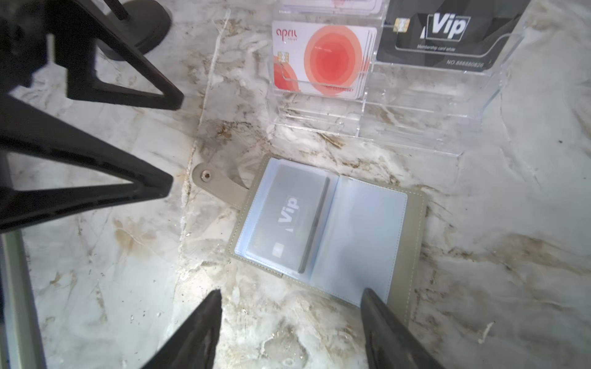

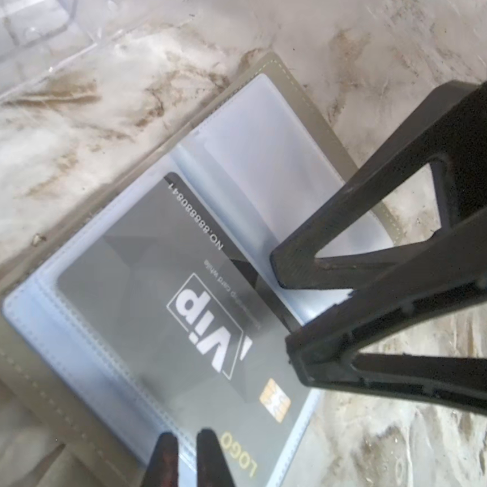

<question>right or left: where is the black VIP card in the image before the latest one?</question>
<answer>right</answer>
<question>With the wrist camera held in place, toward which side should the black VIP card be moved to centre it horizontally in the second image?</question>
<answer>right</answer>
